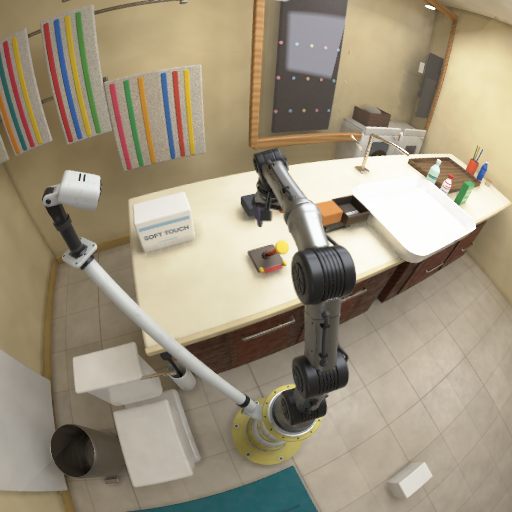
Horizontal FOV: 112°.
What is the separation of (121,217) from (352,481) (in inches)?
104.61

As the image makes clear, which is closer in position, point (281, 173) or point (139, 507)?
point (281, 173)

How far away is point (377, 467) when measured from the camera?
1.099 m

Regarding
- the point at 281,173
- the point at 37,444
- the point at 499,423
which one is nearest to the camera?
the point at 281,173

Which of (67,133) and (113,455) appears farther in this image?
(67,133)

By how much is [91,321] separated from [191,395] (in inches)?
38.43

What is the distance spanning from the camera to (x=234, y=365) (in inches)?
55.21

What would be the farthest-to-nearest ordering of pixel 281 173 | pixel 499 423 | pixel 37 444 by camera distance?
pixel 499 423 → pixel 37 444 → pixel 281 173

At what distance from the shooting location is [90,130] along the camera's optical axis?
117.1 cm

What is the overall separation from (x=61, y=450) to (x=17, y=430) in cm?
26.8

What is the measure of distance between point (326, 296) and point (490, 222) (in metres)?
2.943

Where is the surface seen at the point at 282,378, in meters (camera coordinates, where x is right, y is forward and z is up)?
(0.168, 1.527, -0.775)

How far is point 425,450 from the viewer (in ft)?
3.687

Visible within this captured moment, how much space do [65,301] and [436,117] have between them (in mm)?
4201

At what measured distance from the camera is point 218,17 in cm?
125.1

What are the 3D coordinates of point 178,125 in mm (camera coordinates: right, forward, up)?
(-468, 1398, 788)

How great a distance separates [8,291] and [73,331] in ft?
2.004

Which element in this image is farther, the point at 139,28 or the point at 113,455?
the point at 139,28

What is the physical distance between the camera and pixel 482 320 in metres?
1.778

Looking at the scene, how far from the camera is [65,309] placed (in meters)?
1.732

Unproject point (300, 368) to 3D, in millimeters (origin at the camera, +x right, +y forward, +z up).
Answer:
(72, 392, -182)

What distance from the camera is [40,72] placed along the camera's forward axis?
991 millimetres

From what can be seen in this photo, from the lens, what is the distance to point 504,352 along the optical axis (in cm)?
153.0
